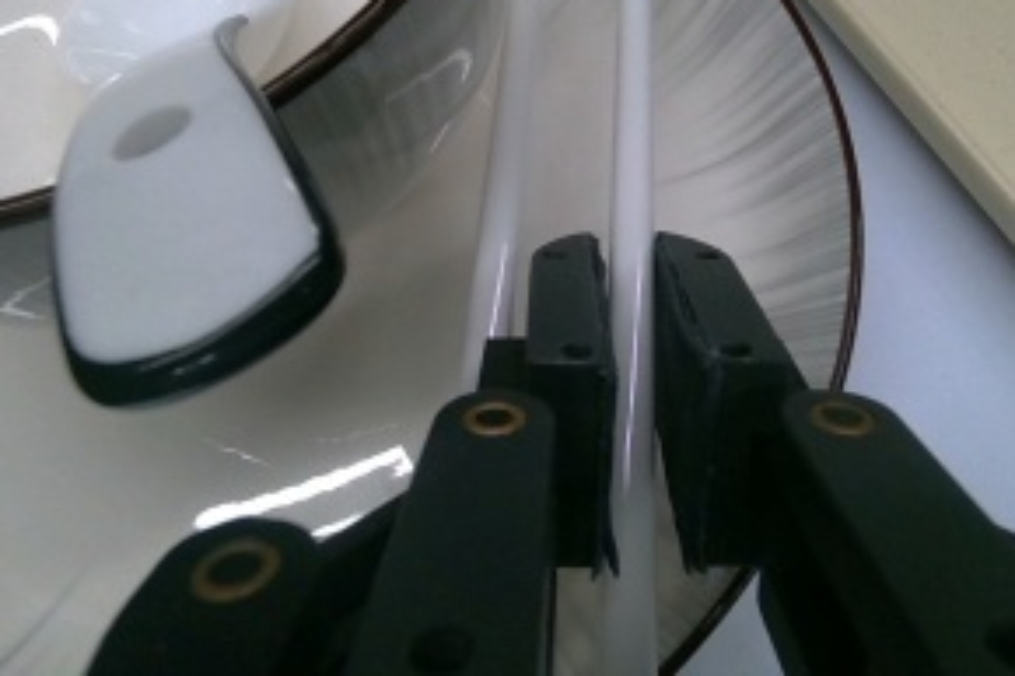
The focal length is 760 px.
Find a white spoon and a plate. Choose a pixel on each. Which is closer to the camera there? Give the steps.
White spoon: at (194, 229), depth ~ 4.8 cm
Plate: at (1, 495), depth ~ 12.1 cm
Compare the depths: 4.8 < 12.1
Closer to the camera: white spoon
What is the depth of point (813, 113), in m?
0.119
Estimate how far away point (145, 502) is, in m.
0.121
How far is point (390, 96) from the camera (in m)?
0.081
